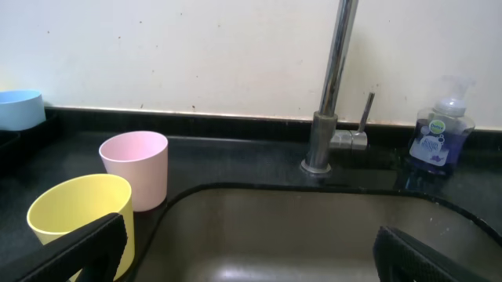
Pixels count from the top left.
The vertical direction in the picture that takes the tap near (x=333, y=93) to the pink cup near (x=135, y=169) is down.
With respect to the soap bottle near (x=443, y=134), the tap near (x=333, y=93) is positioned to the left in the frame.
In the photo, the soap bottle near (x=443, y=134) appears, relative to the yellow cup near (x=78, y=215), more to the right.
